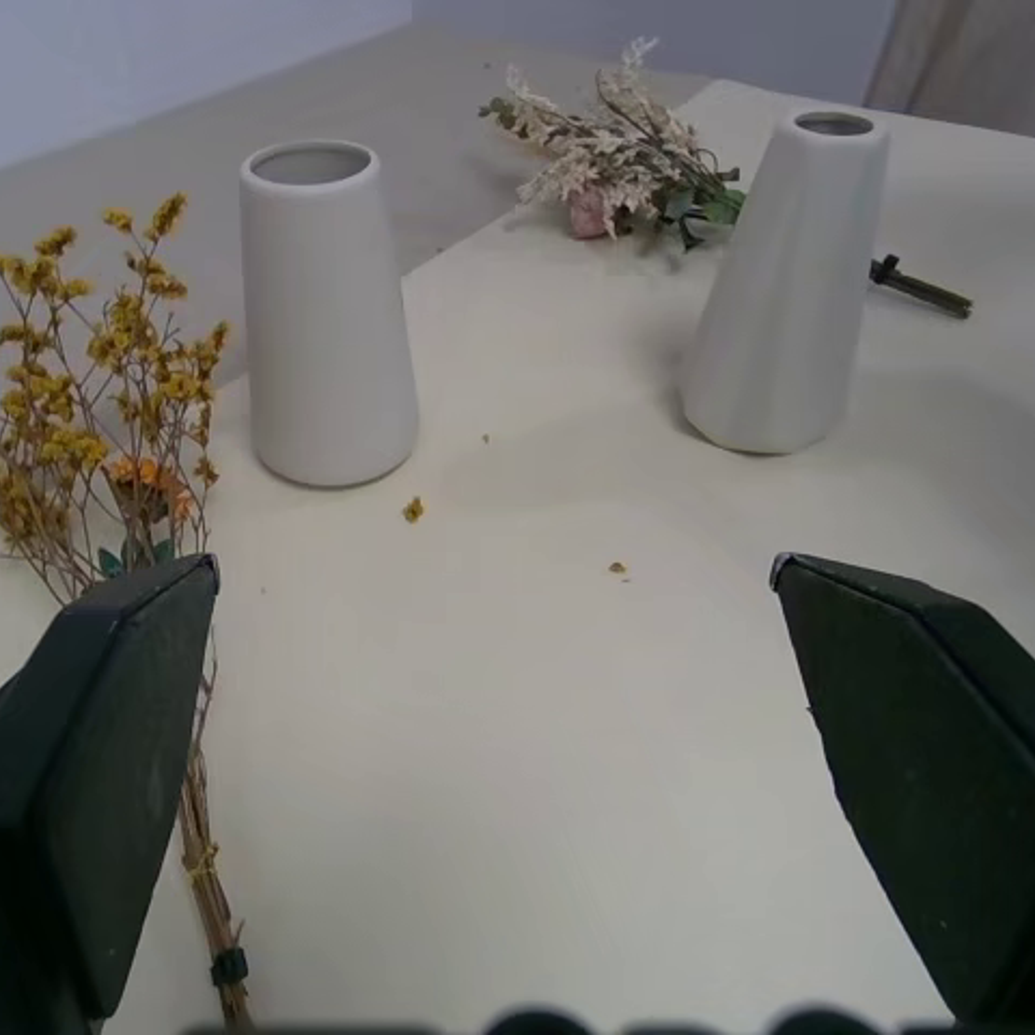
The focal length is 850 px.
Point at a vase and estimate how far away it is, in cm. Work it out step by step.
Pixel: (333, 387)
Edges: (320, 140), (337, 485)
Size in pixels = sqrt((337 - 320)^2 + (485 - 140)^2) = 345 px
Real size: about 14.3 cm
Depth = focal length * real size / size in pixels = 850 * 14.3 / 345 = 35.2 cm
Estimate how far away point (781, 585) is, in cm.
10.3
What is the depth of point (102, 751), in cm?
6.8
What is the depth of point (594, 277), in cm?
51.5
